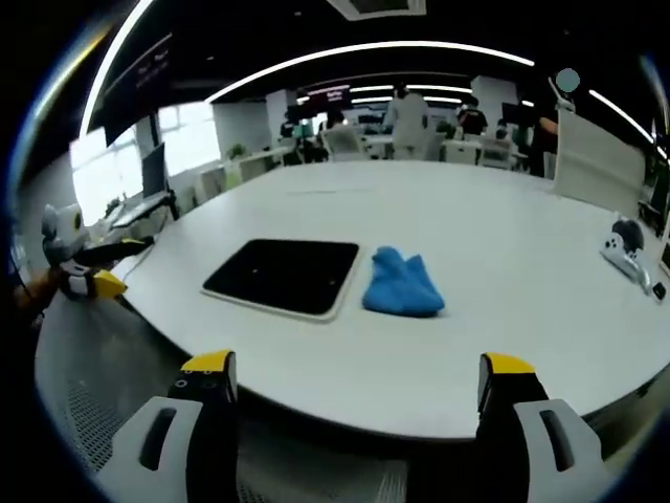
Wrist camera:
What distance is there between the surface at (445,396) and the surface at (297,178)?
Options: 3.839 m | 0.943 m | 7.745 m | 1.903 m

0.943 m

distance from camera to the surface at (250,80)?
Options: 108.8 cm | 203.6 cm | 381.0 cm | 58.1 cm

381.0 cm

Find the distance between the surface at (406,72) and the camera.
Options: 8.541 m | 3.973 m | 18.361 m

3.973 m

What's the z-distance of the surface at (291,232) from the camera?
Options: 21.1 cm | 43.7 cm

43.7 cm

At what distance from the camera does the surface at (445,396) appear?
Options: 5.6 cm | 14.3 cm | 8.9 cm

14.3 cm

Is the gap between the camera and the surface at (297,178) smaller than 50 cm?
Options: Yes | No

No

